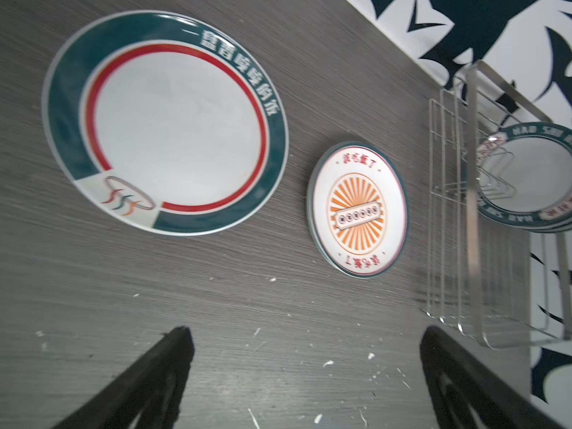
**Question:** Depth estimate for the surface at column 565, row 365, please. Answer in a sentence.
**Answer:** From the viewpoint of this photo, the surface at column 565, row 365 is 53.1 cm away.

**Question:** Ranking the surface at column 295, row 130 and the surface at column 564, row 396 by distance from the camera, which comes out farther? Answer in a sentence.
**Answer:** Between the surface at column 295, row 130 and the surface at column 564, row 396, the greater distance from the camera belongs to the surface at column 564, row 396.

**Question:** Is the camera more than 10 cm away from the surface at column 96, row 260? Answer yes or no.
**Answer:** Yes.

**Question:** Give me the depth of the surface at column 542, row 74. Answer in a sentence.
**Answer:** From where the picture was taken, the surface at column 542, row 74 is about 43.9 cm away.

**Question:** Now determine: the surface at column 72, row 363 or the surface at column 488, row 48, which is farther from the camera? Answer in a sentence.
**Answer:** Of the two, the surface at column 72, row 363 and the surface at column 488, row 48, the farther is the surface at column 488, row 48.

